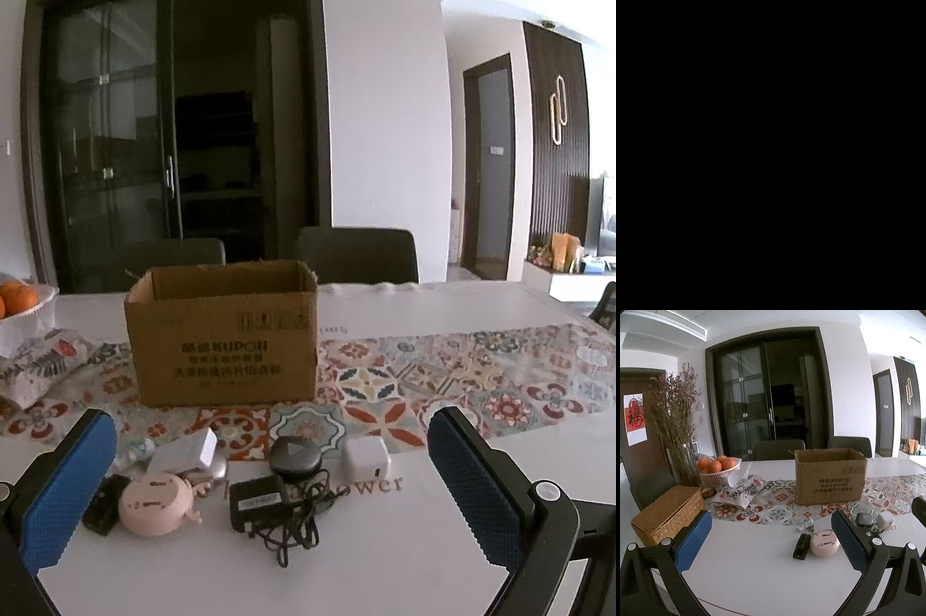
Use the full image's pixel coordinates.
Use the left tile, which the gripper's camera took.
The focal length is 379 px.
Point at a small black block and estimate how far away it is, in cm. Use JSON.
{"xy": [104, 509], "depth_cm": 28.4}
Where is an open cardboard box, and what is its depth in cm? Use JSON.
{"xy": [222, 335], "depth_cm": 44.3}
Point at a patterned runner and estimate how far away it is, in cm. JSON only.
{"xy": [480, 378], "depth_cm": 50.0}
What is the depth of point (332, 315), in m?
0.761
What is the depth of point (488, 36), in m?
2.300
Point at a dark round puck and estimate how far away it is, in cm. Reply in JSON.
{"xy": [294, 455], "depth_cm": 35.6}
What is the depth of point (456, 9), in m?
2.132
